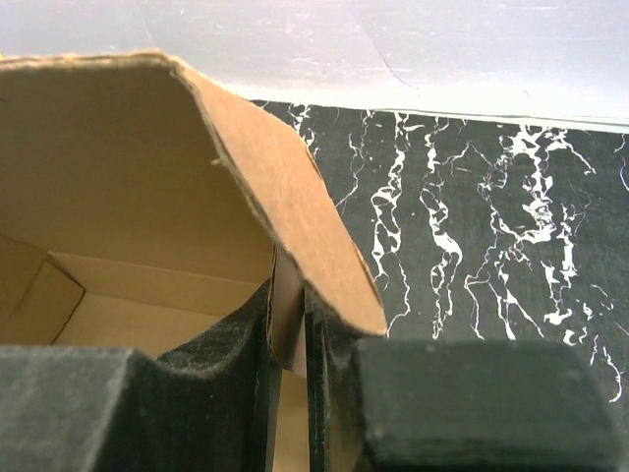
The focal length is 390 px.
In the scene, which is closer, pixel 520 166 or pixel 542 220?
pixel 542 220

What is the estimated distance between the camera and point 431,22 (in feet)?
1.308

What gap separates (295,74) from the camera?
484 millimetres

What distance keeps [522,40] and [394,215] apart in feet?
0.740

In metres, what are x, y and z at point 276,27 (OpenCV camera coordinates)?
(-0.045, -0.246, 0.444)

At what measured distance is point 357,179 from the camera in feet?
1.331

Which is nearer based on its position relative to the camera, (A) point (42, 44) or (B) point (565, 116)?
(B) point (565, 116)

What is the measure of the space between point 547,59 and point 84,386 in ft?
1.616

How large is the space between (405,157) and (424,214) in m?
0.078

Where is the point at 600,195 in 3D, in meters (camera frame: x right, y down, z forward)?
(0.270, -0.042, 0.361)

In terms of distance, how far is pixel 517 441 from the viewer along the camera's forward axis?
0.103 ft

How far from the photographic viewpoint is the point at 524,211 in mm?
360

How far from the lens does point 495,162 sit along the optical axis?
397 mm

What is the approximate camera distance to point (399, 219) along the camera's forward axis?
0.372 m

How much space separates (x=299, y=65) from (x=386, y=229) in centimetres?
24.8

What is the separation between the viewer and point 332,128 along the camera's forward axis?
45.4 cm

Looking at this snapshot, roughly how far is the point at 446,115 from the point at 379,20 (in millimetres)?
128

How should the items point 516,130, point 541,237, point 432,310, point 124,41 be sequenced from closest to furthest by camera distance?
point 432,310 → point 541,237 → point 516,130 → point 124,41

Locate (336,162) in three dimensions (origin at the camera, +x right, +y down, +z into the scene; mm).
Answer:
(23, -84, 422)

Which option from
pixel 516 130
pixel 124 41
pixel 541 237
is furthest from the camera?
pixel 124 41

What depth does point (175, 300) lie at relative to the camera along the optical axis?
1.075ft

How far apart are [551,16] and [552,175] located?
15.1cm
